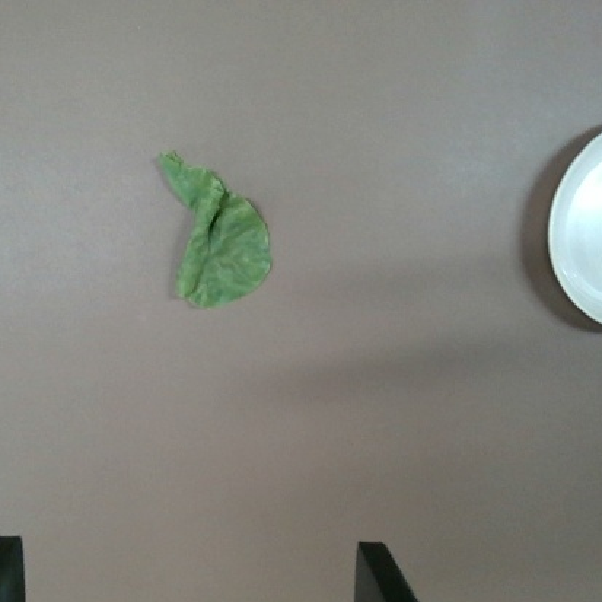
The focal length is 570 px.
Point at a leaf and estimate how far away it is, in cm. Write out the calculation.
Position in the image: (226, 258)
Opposite edges: (210, 170), (227, 302)
Size in the image = sqrt((227 - 210)^2 + (302 - 170)^2) = 133 px
Real size: about 12.2 cm
Depth = focal length * real size / size in the image = 570 * 12.2 / 133 = 52.3 cm
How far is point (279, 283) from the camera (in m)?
0.542
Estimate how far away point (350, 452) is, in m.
0.573
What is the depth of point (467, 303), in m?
0.547
